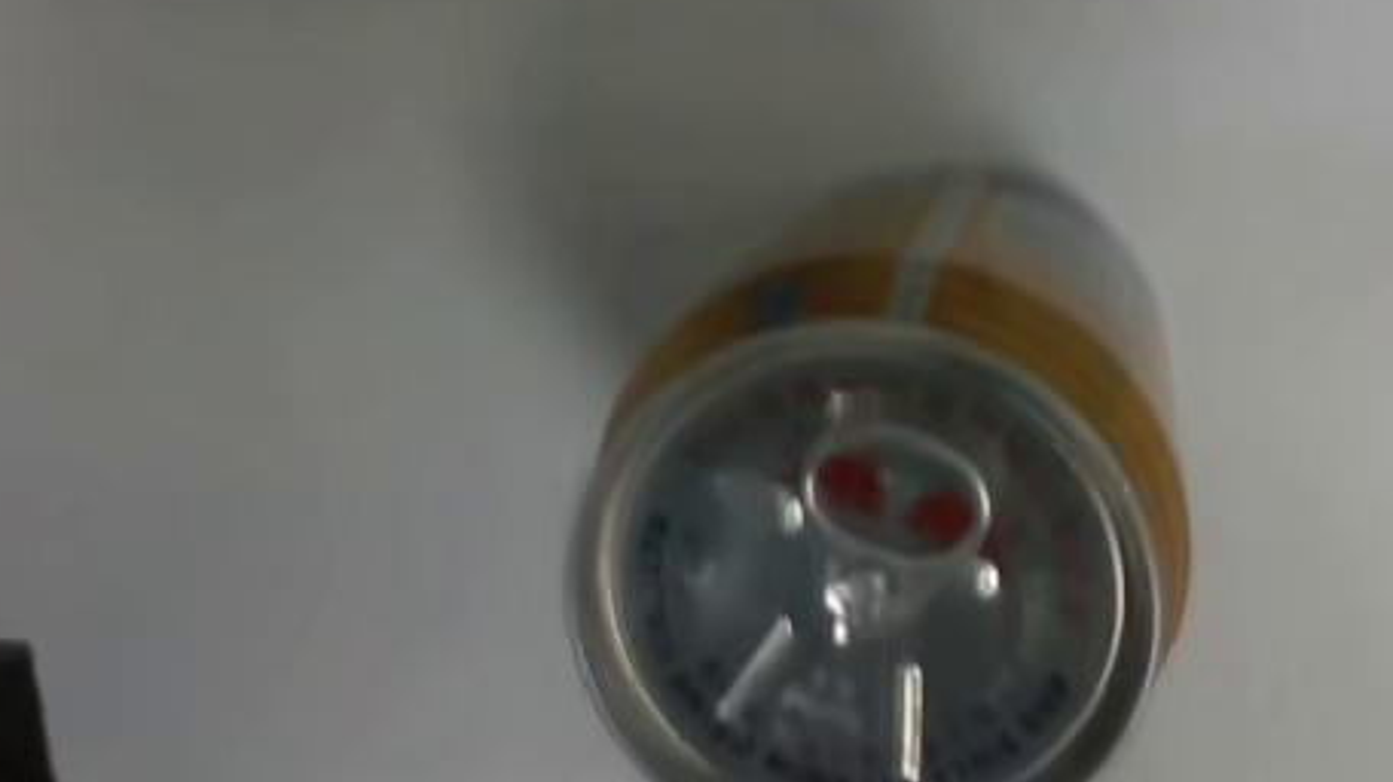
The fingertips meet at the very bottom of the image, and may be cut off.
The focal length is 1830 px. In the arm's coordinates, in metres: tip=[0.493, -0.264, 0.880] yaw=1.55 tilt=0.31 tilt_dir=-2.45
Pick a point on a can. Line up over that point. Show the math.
Can: pixel (872, 529)
Spot straight below the gripper: (957, 512)
Gap right in the picture ~ -0.009 m
Gap up in the picture ~ -0.002 m
Picture right, in the arm's axes = (cos(yaw), sin(yaw)) = (cos(1.55), sin(1.55)) = (0.021, 1.000)
Picture up, in the arm's axes = (-sin(yaw), cos(yaw)) = (-1.000, 0.021)
Move = gap right * picture right + gap up * picture up = -0.009 * (0.021, 1.000) + (-0.002) * (-1.000, 0.021) = (0.002, -0.009) m
Target = tip + move = (0.493, -0.264) + (0.002, -0.009) = (0.495, -0.273) m
Distance to move = sqrt(0.002**2 + (-0.009)**2) = 0.009 m
Lined up before moving (within 0.02 m)? 0.009 < 0.02, so yes
